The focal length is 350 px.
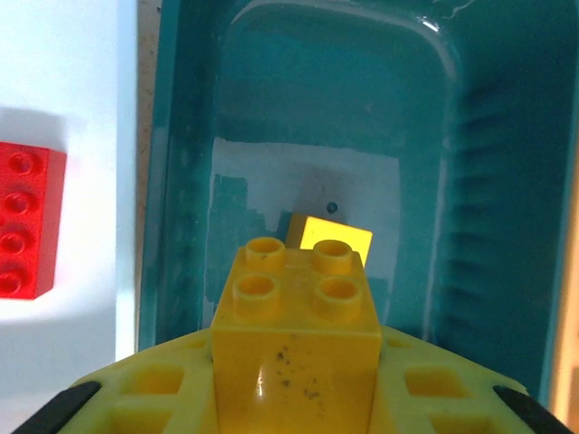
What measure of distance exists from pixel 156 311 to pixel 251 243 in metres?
0.055

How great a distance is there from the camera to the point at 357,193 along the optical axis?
19.1 centimetres

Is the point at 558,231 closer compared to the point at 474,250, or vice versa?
the point at 558,231

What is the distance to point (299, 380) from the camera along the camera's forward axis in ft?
0.209

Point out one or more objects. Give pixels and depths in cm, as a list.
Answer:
- yellow four-stud brick [293,343]: 6.1 cm

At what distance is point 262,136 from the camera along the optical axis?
17.9 cm

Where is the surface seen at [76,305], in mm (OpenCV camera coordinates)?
(-101, 42, 166)

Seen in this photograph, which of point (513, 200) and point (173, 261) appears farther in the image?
point (513, 200)

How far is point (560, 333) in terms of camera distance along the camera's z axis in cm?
14.1

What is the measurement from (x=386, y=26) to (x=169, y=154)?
5.62 inches

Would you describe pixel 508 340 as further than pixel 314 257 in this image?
Yes

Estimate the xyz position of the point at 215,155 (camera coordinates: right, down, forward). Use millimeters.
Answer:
(-37, -30, 175)

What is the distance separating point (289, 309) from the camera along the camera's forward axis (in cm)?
6.7

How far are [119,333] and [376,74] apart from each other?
0.172 m

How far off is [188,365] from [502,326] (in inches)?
5.99

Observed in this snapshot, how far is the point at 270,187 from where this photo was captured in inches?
7.13

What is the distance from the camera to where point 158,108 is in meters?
0.112

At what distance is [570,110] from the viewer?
139 mm
